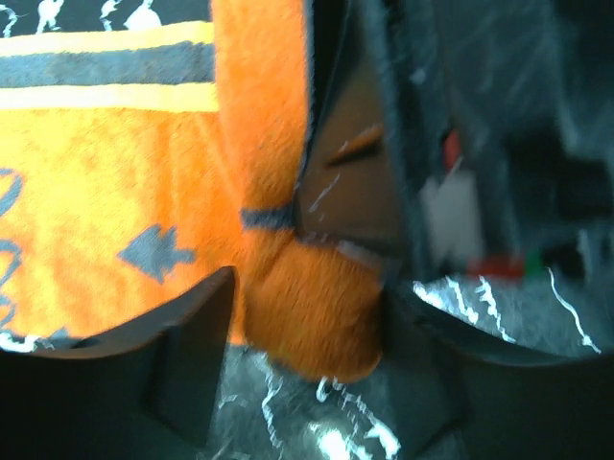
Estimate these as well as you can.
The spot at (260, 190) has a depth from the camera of five inches.
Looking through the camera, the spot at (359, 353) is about five inches away.
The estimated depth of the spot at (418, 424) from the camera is four inches.
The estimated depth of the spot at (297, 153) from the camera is four inches.
